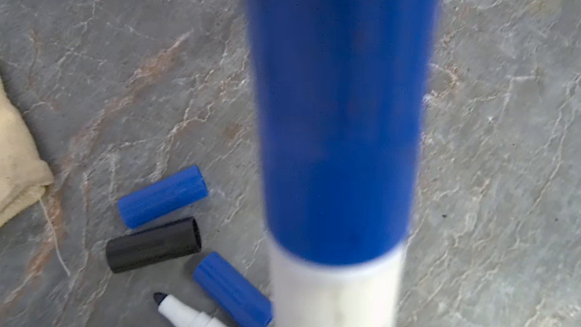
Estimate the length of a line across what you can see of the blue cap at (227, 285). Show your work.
True span ~ 3.4 cm
Opposite edges: (202, 260), (267, 325)
Span in the image = sqrt((267 - 202)**2 + (325 - 260)**2) = 92 px
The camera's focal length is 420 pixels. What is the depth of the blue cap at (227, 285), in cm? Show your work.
Distance from the camera = focal length * true span / span in the image = 420 * 3.4 / 92 = 15.5 cm
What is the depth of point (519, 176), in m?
0.195
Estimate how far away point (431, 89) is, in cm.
20.8
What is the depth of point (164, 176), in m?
0.186
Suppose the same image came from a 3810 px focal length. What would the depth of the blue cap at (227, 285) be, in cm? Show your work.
Distance from the camera = focal length * true span / span in the image = 3810 * 3.4 / 92 = 140.8 cm
